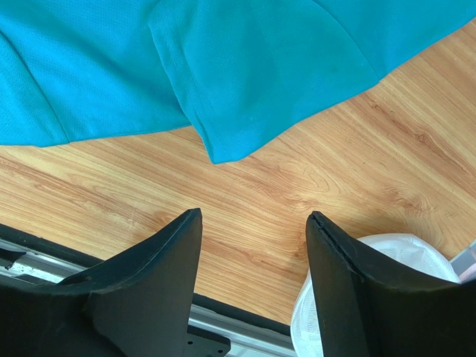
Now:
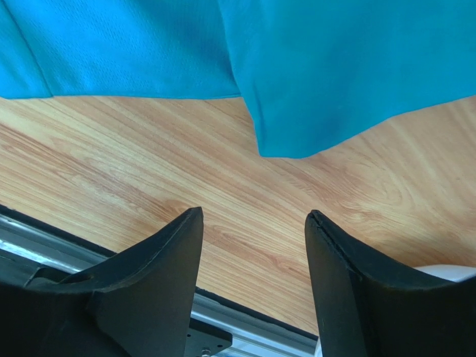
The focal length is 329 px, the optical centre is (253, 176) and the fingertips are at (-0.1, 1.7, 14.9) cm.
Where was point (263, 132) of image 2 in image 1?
[209, 145]
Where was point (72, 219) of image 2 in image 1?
[85, 239]
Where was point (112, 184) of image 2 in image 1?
[113, 204]
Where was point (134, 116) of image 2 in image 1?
[124, 149]
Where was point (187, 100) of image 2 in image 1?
[157, 133]
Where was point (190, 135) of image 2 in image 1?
[164, 158]
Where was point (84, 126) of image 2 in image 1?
[90, 162]
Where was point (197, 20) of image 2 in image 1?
[155, 80]
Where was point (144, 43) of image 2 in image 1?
[124, 99]
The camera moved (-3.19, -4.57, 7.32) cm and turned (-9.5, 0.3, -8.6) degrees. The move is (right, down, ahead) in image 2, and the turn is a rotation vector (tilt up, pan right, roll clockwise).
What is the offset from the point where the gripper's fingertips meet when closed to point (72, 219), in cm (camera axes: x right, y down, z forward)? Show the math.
Match in image 1: (85, 239)
Lens distortion: small
With the camera's turn undone = (85, 239) rotated by (9.5, -0.3, 8.6) degrees = (81, 158)
Shift in y = 158 - 219 = -61 px
Pixels from centre = 158 - 176 = -18 px
Depth = (focal length * move down - pixels from centre * move ahead) / shift = (329 * (-4.57) - (-18) * 7.32) / (-61) = (-1503.53 - (-131.76)) / (-61) = -1371.77 / (-61) = 22.5 cm
Right of the camera = (x - centre x) * depth / focal length = (72 - 253) * 22.5 / 329 = -12.4 cm
Down from the camera = (y - centre y) * depth / focal length = (219 - 176) * 22.5 / 329 = 2.9 cm
From the fingertips = (right, down, depth) - fingertips = (-12.4, 2.9, 22.5) - (-0.1, 1.7, 14.9) = (-12.3, 1.2, 7.6) cm
Between the fingers? no
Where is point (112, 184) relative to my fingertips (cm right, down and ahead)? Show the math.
Match in image 1: (113, 204)
Lens distortion: small
With the camera's turn undone = (113, 204) rotated by (9.5, -0.3, 8.6) degrees = (112, 128)
Shift in y = 128 - 184 = -56 px
Pixels from centre = 128 - 176 = -48 px
Depth = (focal length * move down - pixels from centre * move ahead) / shift = (329 * (-4.57) - (-48) * 7.32) / (-56) = (-1503.53 - (-351.36)) / (-56) = -1152.17 / (-56) = 20.6 cm
Right of the camera = (x - centre x) * depth / focal length = (112 - 253) * 20.6 / 329 = -8.8 cm
Down from the camera = (y - centre y) * depth / focal length = (184 - 176) * 20.6 / 329 = 0.5 cm
From the fingertips = (right, down, depth) - fingertips = (-8.8, 0.5, 20.6) - (-0.1, 1.7, 14.9) = (-8.7, -1.2, 5.7) cm
Between the fingers? no
